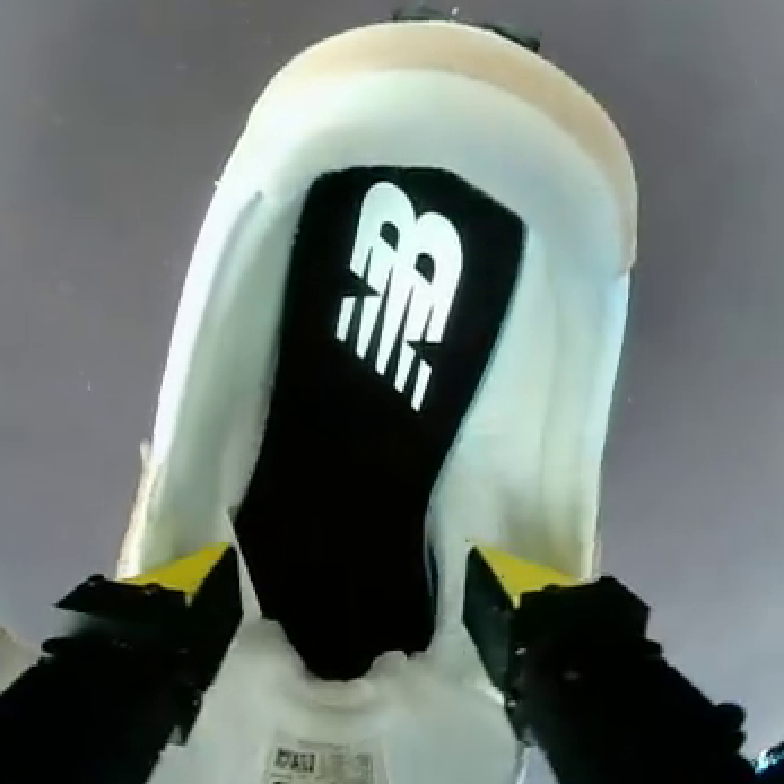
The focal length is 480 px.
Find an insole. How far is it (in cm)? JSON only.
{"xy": [403, 258], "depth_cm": 12.0}
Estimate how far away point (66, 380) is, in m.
0.196
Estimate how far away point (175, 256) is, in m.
0.168
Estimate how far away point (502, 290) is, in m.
0.116
